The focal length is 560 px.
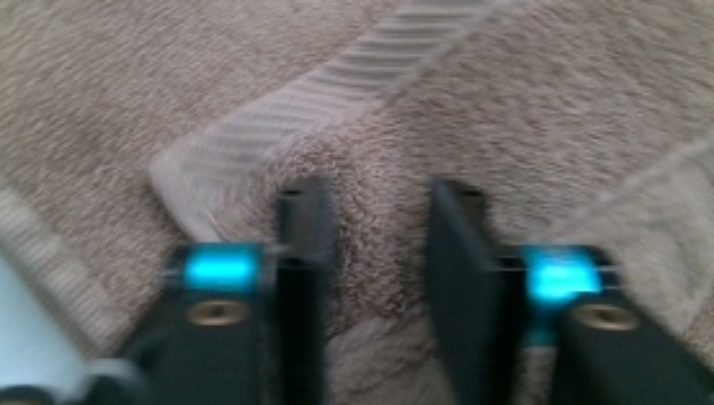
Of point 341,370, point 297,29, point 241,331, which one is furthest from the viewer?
point 297,29

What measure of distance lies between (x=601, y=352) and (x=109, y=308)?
0.233ft

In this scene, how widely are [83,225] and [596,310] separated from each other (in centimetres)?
8.0

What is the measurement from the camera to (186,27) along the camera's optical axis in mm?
113

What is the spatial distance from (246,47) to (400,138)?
0.038 meters

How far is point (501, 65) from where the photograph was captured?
0.116 metres

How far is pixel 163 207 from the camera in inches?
3.80

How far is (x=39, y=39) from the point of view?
0.098 metres

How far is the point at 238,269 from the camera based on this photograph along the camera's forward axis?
0.254ft

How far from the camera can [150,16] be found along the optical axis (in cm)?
11.1

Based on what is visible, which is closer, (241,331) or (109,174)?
(241,331)

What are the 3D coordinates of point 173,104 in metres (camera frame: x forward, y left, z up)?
(0.104, 0.035, 0.019)

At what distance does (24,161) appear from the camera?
9.2 centimetres

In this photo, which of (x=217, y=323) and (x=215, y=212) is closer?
(x=217, y=323)

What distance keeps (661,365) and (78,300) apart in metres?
0.081

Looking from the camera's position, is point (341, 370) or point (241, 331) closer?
point (241, 331)

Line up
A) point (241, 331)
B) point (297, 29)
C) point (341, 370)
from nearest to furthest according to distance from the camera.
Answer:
1. point (241, 331)
2. point (341, 370)
3. point (297, 29)

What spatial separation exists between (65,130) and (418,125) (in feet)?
0.213

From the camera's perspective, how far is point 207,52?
0.112m

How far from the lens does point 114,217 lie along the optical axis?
9.4 centimetres

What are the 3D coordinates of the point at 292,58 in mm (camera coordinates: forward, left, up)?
(116, 14, 30)

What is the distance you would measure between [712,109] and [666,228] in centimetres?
3.2

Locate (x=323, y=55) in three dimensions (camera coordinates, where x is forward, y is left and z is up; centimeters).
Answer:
(11.7, 0.7, 3.1)
